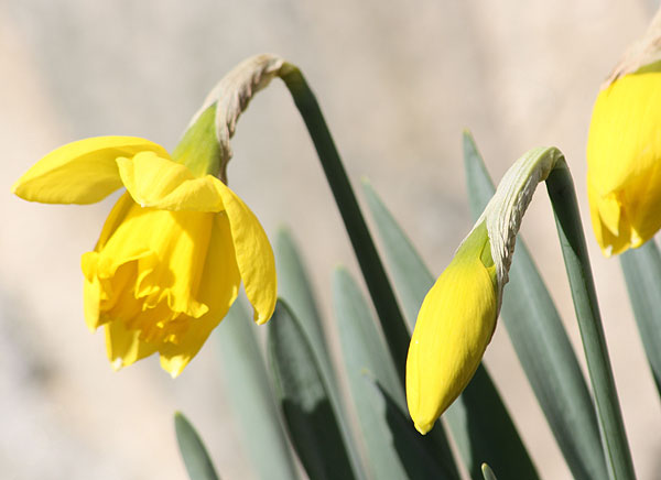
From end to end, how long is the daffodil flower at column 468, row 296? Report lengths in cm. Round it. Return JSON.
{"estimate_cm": 6}

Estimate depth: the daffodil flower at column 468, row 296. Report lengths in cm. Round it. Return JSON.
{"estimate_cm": 23}

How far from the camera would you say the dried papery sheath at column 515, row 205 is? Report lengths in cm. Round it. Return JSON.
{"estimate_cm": 24}

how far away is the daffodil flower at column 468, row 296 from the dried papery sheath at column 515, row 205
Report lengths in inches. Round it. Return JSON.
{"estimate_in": 1}

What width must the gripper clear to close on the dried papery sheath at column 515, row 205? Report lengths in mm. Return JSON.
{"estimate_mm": 8}

